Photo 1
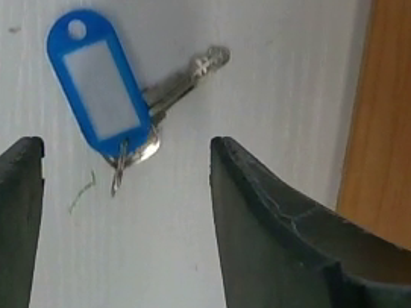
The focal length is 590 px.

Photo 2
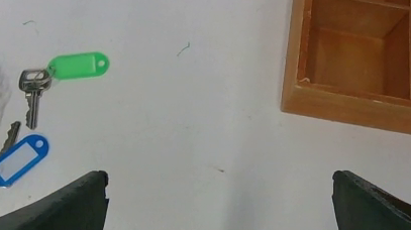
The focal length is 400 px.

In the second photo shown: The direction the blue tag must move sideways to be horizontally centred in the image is right.
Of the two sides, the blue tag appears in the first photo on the left.
